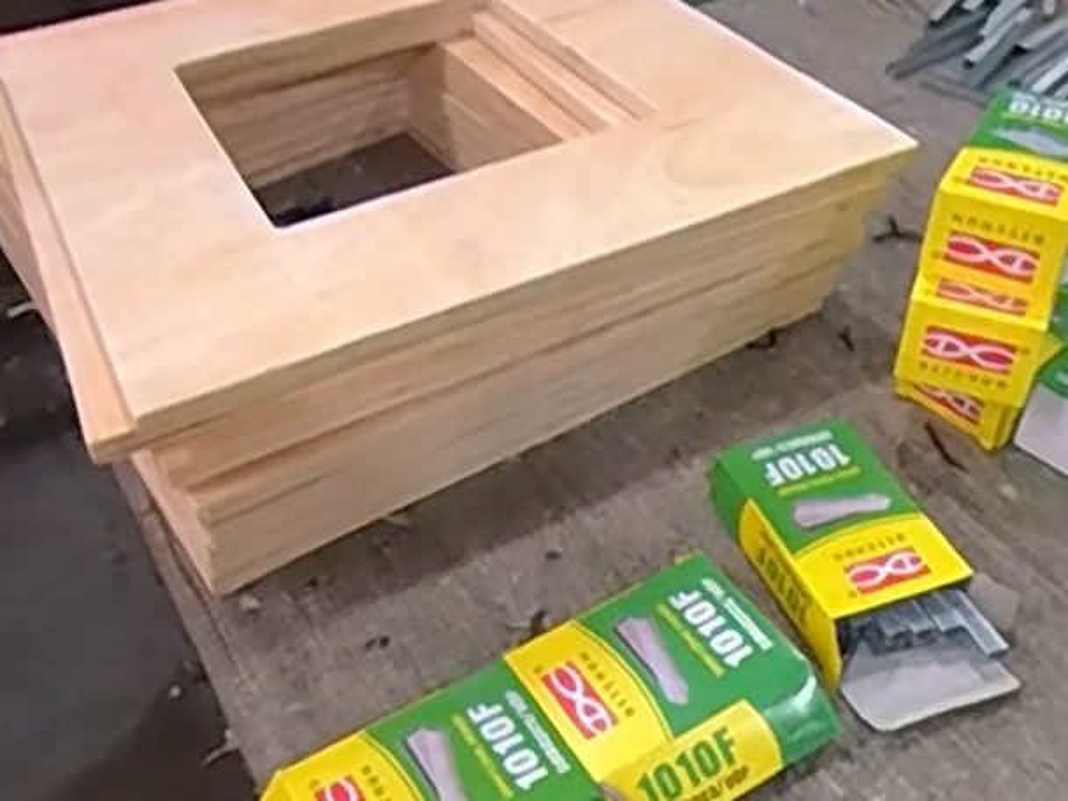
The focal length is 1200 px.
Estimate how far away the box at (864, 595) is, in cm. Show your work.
Opposite edges: (773, 434), (956, 711)
Real size: about 15.8 cm
Size in the image = sqrt((956 - 773)^2 + (711 - 434)^2) = 332 px
Depth = focal length * real size / size in the image = 1200 * 15.8 / 332 = 57.1 cm
